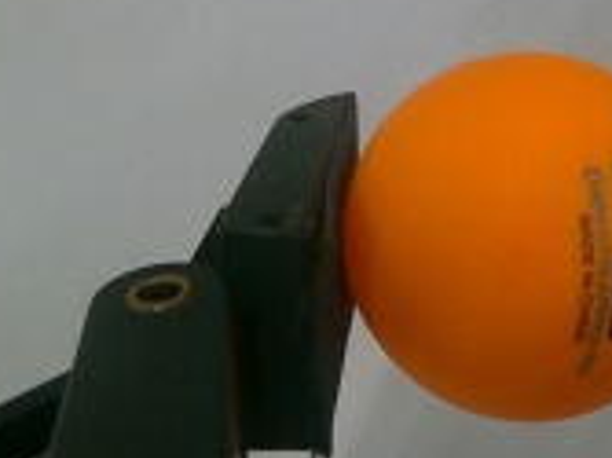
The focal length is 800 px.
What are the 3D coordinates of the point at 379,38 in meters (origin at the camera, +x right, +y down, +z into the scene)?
(0.019, -0.049, 0.202)

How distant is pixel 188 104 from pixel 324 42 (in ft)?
0.123

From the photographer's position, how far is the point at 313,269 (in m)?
0.079

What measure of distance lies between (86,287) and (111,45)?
61 mm

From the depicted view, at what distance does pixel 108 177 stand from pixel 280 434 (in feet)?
0.382

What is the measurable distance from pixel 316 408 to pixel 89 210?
0.378 feet

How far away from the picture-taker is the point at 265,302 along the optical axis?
0.078 meters

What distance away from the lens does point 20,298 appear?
17.7 centimetres

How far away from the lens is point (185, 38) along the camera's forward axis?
0.201m

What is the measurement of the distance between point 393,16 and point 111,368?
0.518 ft

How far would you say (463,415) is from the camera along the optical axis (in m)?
0.167

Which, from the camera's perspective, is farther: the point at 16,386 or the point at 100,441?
the point at 16,386

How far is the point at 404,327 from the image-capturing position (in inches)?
3.23

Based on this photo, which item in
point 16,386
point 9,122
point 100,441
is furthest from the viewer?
point 9,122

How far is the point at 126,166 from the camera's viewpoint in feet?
0.617

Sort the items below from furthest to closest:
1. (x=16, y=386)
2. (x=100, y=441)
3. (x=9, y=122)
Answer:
(x=9, y=122) → (x=16, y=386) → (x=100, y=441)

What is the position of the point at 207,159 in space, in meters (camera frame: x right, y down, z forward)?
(-0.022, -0.016, 0.189)

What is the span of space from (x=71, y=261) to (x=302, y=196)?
0.110 m

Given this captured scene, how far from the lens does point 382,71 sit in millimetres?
198

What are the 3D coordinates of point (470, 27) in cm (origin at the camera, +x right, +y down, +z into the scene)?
(4.4, -5.3, 20.3)

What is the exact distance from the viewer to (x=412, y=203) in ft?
0.260

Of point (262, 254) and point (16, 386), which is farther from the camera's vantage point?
point (16, 386)
